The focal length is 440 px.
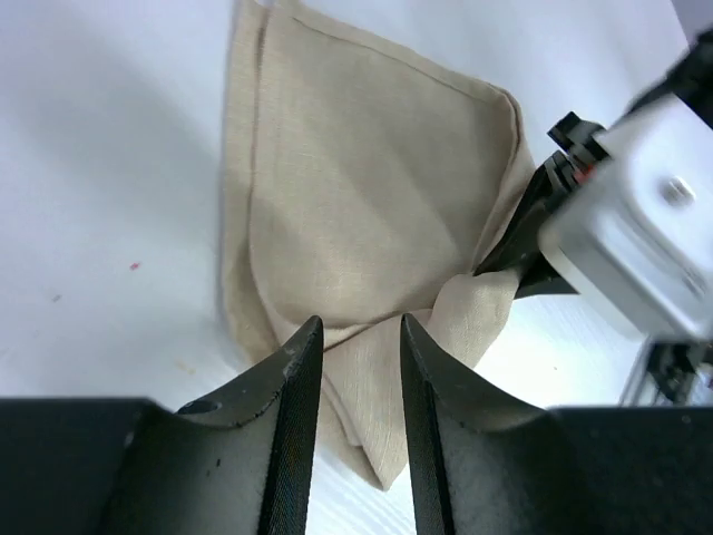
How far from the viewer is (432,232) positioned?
0.264 meters

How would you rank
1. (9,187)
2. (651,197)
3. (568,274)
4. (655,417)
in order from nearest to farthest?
1. (655,417)
2. (651,197)
3. (568,274)
4. (9,187)

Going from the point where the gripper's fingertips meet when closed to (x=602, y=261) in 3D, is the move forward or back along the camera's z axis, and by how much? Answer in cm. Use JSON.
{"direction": "back", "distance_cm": 4.1}

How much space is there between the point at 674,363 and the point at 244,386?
45.3 centimetres

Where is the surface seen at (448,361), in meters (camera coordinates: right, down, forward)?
(0.020, 0.022, 0.103)

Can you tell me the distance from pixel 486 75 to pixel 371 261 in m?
0.162

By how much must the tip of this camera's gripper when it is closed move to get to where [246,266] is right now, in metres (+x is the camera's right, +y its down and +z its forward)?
(-0.052, -0.020, 0.053)

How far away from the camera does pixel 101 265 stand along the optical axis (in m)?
0.170

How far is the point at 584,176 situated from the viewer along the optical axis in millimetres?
171

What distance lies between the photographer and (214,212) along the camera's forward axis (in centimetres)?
19.5

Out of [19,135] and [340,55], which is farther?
[340,55]

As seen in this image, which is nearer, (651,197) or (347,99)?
(651,197)

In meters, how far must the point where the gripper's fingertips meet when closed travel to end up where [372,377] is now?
0.079

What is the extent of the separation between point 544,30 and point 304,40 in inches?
8.49

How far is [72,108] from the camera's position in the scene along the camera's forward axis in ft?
0.547

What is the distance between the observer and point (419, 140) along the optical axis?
26.2cm

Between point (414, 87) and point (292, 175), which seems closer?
point (292, 175)

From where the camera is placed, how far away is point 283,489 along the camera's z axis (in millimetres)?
78

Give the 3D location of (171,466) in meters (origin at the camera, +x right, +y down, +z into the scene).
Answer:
(-0.018, 0.019, 0.041)

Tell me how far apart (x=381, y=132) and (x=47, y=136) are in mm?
157

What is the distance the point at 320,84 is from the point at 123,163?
10.5 cm

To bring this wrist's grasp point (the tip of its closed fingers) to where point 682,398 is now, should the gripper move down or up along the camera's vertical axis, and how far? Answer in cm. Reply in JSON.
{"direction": "down", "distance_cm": 10.4}

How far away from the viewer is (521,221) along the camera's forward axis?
222 mm

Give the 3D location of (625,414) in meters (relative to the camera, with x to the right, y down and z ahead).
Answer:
(0.021, 0.011, 0.034)

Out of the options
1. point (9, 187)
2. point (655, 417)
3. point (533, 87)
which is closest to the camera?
point (655, 417)

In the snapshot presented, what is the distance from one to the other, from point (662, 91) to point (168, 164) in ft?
0.662

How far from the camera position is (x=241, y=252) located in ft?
0.658
